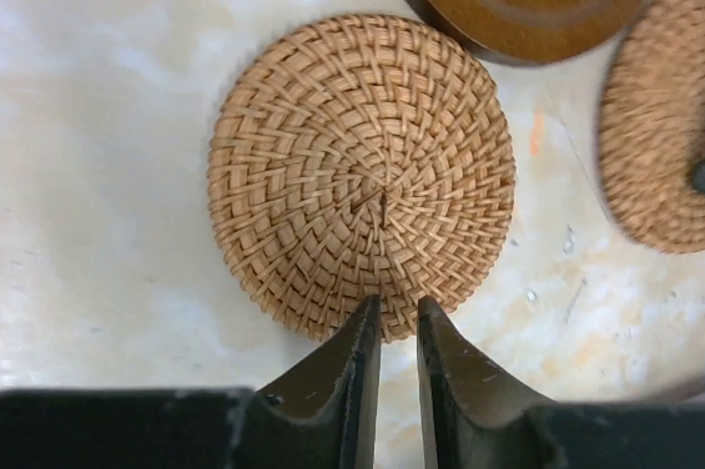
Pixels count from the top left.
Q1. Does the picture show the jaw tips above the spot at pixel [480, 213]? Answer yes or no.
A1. No.

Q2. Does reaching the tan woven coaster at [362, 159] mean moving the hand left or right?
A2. left

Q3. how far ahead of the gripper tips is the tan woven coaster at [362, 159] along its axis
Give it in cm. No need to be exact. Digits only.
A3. 3

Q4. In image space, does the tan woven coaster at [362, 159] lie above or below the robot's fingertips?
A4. Above.

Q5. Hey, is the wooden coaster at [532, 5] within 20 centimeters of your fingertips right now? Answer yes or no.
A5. Yes.

